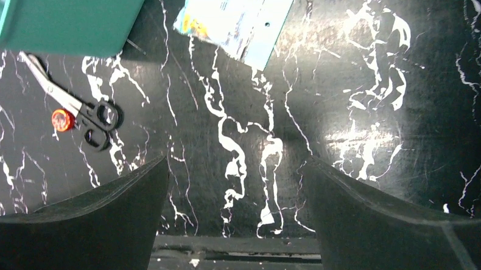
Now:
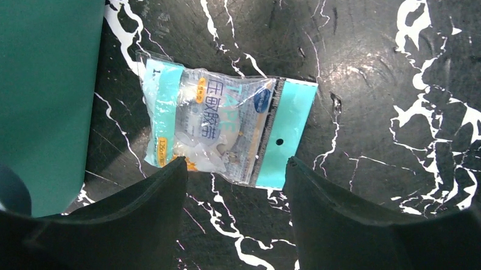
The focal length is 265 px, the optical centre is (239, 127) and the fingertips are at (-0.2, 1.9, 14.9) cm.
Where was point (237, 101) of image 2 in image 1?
out of view
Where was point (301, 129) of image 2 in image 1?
[283, 19]
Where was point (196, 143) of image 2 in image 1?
[212, 12]
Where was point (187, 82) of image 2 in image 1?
out of view
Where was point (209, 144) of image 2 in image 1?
[219, 15]
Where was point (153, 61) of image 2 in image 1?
out of view
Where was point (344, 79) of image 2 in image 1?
out of view
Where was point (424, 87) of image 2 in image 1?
out of view
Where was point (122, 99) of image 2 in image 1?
out of view
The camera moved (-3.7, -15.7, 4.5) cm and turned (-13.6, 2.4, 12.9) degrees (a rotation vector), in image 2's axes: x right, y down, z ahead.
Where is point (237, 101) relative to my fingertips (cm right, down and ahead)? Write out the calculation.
In image 1: out of view, so can't triangulate
Estimated depth ≈ 15.2 cm
Right of the camera = (x - centre x) × depth / focal length = (237 - 239) × 15.2 / 265 = -0.1 cm
Down from the camera = (y - centre y) × depth / focal length = (101 - 127) × 15.2 / 265 = -1.5 cm
Offset = (right, down, depth) - fingertips = (-0.1, -1.5, 15.2) - (-0.2, 1.9, 14.9) = (0.1, -3.4, 0.3) cm
If I closed now, would that point be between the fingertips? no
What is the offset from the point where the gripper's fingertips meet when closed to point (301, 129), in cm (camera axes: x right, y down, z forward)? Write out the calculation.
In image 1: (283, 19)
Lens distortion: small
With the camera's turn undone = (283, 19) rotated by (13.6, -2.4, -12.9) degrees = (241, -70)
Disparity in y = -70 - 129 = -199 px
Pixels from centre = -70 - 127 = -197 px
Depth = (focal length × move down - pixels from centre × move ahead) / disparity = (265 × (-15.7) - (-197) × 4.5) / (-199) = (-4160.5 - (-886.5)) / (-199) = -3274 / (-199) = 16.5 cm
Right of the camera = (x - centre x) × depth / focal length = (301 - 239) × 16.5 / 265 = 3.9 cm
Down from the camera = (y - centre y) × depth / focal length = (129 - 127) × 16.5 / 265 = 0.1 cm
Offset = (right, down, depth) - fingertips = (3.9, 0.1, 16.5) - (-0.2, 1.9, 14.9) = (4.1, -1.8, 1.6) cm
If I closed now, would that point be between the fingertips? no
